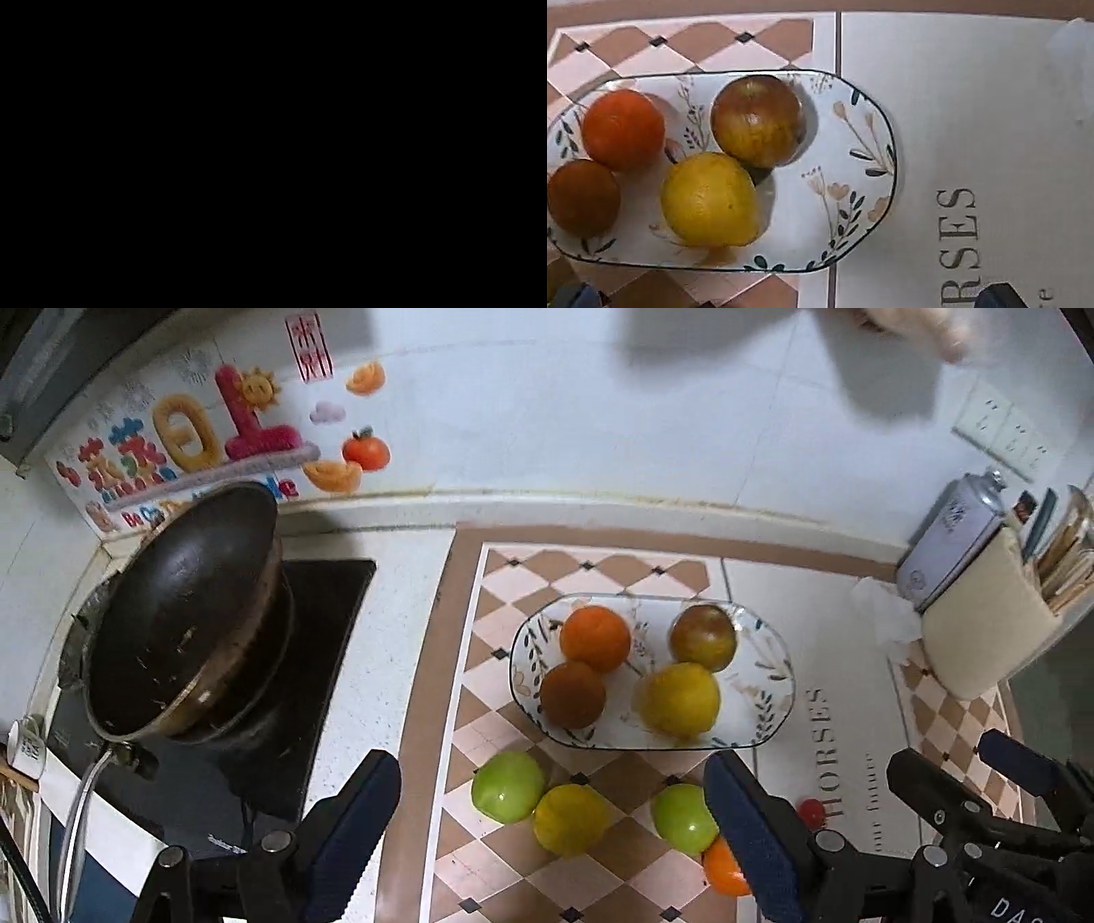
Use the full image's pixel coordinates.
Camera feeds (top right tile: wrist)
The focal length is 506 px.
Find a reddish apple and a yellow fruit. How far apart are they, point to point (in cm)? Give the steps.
Reddish apple: at (759, 120), depth ≈ 32.3 cm
Yellow fruit: at (708, 200), depth ≈ 29.8 cm
Gap across the image ≈ 5.7 cm
Depth gap = 32.3 - 29.8 = 2.5 cm
Straight-line distance = √(gap across the image² + depth gap²) = √(5.7² + 2.5²) = 6.2 cm
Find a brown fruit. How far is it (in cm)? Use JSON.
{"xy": [583, 197], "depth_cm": 31.8}
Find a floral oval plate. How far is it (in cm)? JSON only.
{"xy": [864, 167], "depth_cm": 34.9}
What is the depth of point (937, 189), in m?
0.35
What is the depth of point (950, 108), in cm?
38.1
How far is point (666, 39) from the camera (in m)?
0.45
